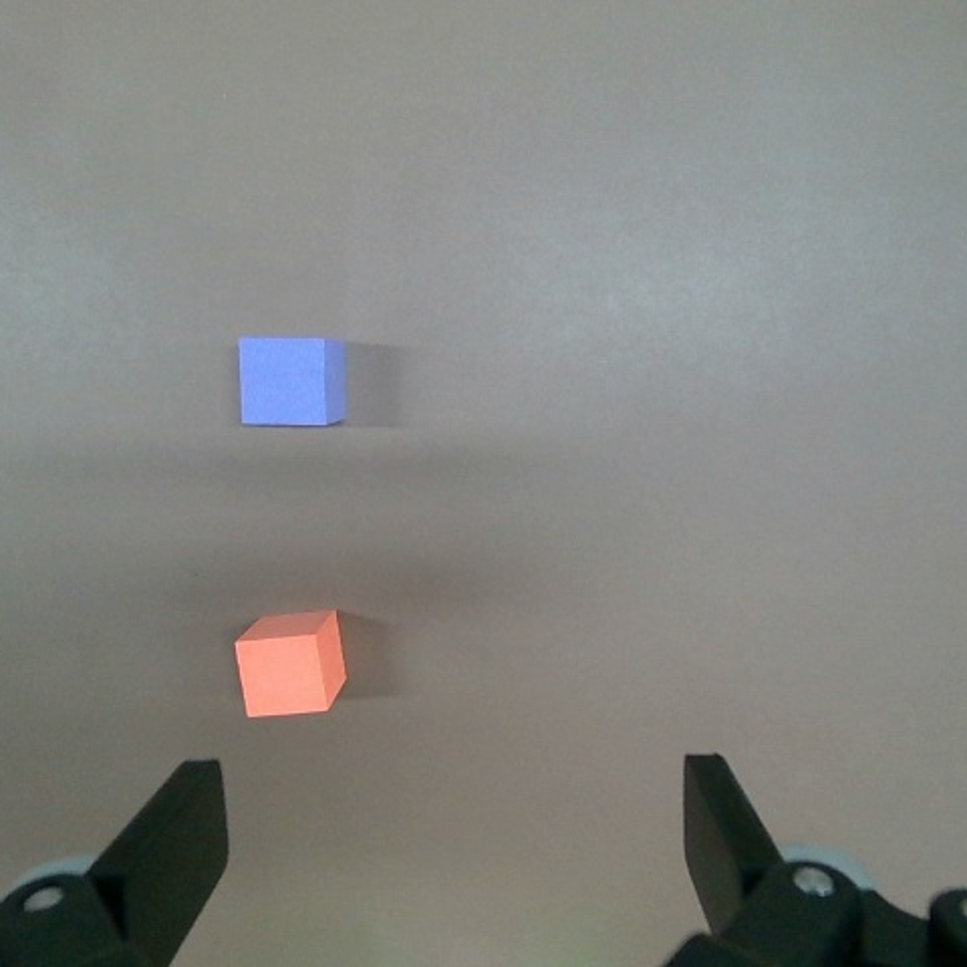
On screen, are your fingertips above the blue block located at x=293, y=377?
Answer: nope
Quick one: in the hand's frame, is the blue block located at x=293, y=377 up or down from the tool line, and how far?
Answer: up by 9.1 centimetres
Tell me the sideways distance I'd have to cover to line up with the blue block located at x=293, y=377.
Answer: left by 13.2 centimetres
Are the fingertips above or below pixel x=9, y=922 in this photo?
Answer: above
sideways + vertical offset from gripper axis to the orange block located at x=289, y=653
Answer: left by 14.6 centimetres, then down by 11.1 centimetres
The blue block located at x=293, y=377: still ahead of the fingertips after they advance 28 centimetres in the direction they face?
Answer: yep
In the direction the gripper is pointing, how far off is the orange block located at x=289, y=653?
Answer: 40.2 centimetres
